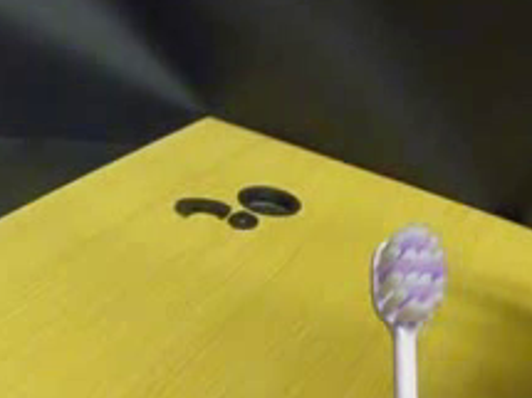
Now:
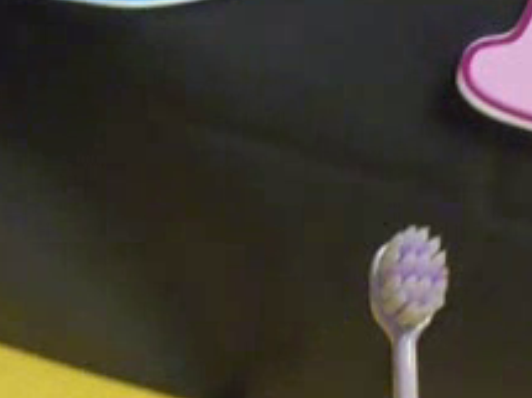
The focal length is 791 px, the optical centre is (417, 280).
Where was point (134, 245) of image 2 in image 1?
[457, 71]
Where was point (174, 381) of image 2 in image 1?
[471, 193]
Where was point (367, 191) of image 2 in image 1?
out of view
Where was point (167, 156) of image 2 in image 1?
out of view
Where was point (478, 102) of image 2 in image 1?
out of view
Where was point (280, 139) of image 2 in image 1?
out of view
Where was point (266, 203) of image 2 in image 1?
out of view
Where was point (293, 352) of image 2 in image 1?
out of view
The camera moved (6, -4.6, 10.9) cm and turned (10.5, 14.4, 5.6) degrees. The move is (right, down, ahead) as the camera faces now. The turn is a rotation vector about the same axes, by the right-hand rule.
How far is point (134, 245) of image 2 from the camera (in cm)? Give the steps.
Match in image 1: (457, 71)
Lens distortion: too large to triangulate
Depth ≈ 54.5 cm
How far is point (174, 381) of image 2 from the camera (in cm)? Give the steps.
Match in image 1: (471, 193)
Lens distortion: too large to triangulate
Depth ≈ 60.7 cm
